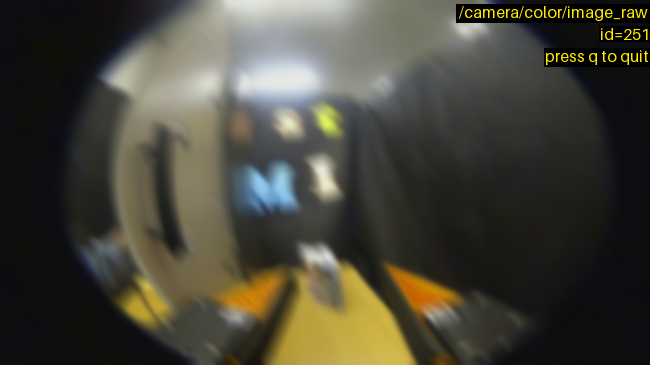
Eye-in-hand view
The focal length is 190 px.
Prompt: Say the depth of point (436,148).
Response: ~61.9cm

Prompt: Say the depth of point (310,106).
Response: ~124.9cm

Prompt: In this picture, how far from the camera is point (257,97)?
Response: ~117.9cm

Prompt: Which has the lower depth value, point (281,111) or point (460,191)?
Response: point (460,191)

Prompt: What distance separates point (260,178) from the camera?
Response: ~105.0cm

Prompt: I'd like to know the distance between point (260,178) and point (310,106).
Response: ~70.3cm

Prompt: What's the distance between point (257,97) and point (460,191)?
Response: ~142.5cm

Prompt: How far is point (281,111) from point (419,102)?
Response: ~91.1cm

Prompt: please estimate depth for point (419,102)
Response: ~68.8cm

